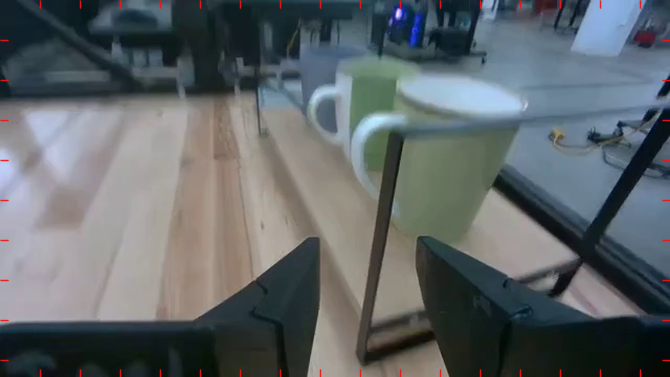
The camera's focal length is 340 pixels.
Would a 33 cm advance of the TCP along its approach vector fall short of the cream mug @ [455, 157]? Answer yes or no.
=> no
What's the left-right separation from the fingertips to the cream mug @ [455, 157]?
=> right: 7.9 cm
